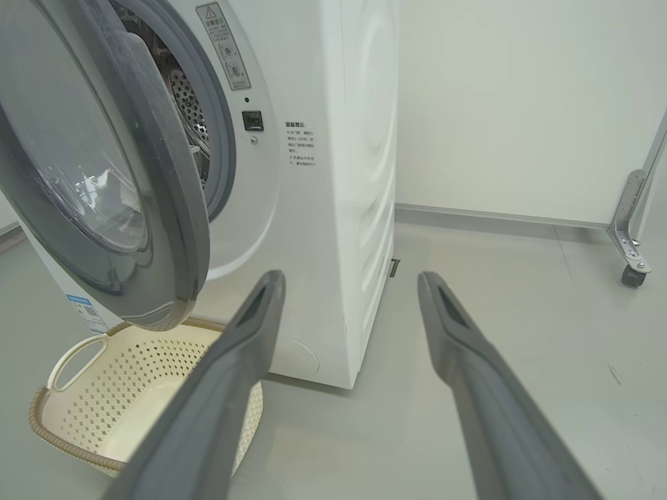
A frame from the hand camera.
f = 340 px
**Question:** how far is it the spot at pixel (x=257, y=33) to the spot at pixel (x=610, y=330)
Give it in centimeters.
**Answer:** 70.3

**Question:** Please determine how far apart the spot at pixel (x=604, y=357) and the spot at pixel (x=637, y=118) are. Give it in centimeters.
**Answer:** 47.3

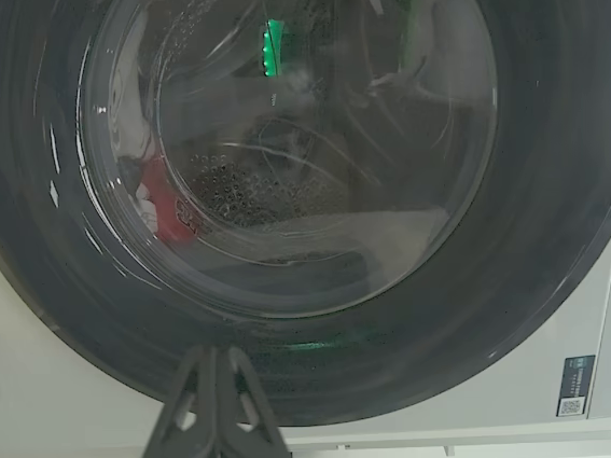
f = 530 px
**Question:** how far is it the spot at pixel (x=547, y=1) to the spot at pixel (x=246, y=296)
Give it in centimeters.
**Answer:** 25.4

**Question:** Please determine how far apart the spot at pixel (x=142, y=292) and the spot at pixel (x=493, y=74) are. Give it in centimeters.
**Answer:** 26.7

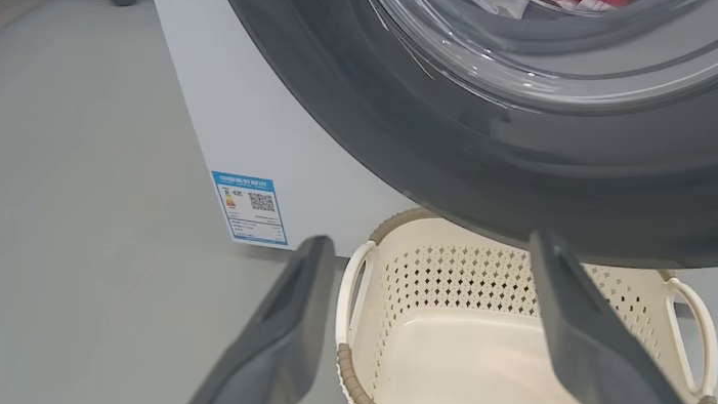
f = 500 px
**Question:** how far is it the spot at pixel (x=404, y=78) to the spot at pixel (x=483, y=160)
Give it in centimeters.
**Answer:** 7.4

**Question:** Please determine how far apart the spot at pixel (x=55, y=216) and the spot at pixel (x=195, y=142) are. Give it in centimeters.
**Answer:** 17.2

